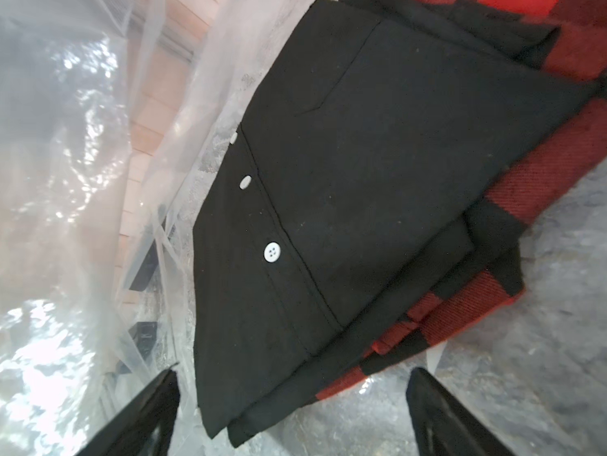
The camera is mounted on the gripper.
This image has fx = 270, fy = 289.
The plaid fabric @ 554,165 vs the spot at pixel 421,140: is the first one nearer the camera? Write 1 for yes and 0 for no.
1

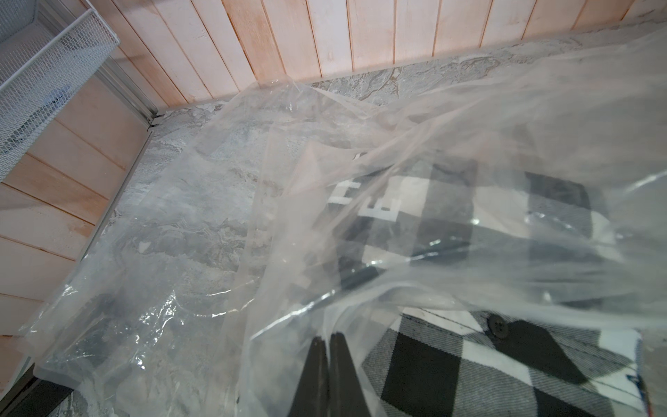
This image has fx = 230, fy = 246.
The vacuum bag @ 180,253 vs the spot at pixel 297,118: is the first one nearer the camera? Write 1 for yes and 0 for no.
1

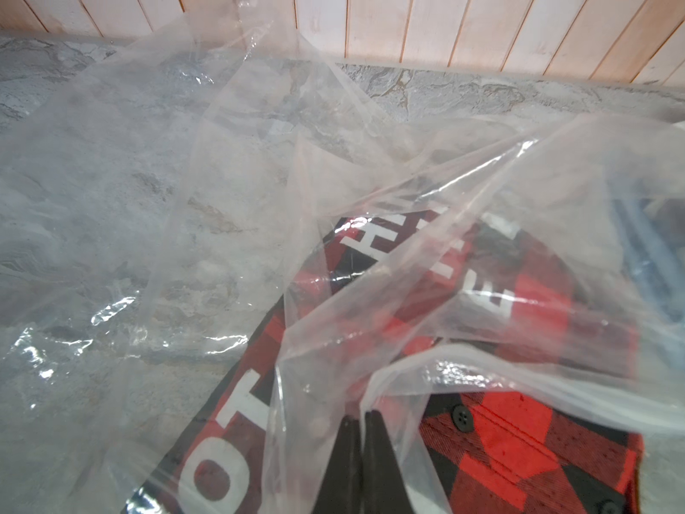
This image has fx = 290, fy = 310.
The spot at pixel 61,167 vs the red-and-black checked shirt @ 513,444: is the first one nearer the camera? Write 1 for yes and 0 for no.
0

